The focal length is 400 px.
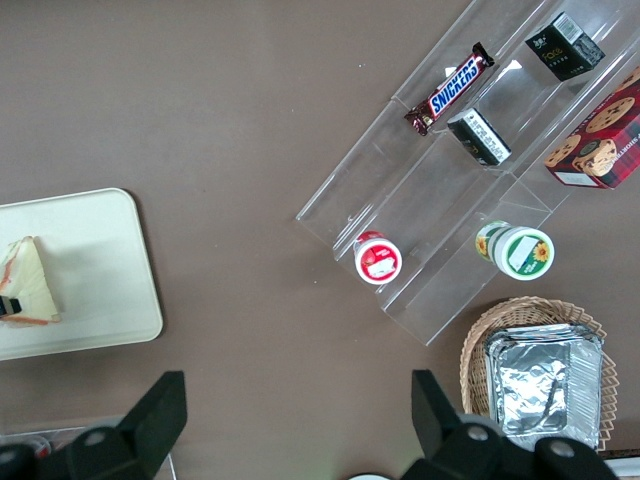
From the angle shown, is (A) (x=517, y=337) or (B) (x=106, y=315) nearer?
(A) (x=517, y=337)

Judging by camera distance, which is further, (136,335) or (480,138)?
(136,335)

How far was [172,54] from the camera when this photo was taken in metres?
0.576

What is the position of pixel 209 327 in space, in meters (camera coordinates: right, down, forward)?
(-0.192, 0.149, 0.654)

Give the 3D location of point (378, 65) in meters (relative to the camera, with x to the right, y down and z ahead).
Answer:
(0.075, -0.247, 0.573)

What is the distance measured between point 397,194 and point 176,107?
35.5cm

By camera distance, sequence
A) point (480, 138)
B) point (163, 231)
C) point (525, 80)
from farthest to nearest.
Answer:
1. point (163, 231)
2. point (525, 80)
3. point (480, 138)

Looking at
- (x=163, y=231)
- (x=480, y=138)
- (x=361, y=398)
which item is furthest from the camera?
(x=361, y=398)

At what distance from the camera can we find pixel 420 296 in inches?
24.52

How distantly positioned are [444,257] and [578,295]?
0.745ft

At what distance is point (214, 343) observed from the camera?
658 millimetres

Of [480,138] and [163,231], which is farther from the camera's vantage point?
[163,231]

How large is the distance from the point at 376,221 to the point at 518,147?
22.9 centimetres

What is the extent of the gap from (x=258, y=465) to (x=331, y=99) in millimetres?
626

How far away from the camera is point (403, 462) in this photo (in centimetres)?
69.9

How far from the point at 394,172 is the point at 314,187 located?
124mm

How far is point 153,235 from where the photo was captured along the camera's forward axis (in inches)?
24.72

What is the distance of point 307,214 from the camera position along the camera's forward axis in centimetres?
61.4

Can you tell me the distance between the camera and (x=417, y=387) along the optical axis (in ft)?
0.427

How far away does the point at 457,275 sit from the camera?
1.985ft

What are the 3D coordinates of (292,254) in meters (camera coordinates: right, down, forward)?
(-0.053, 0.028, 0.629)

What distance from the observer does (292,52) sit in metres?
0.571

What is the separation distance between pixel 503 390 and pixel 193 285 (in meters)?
0.505
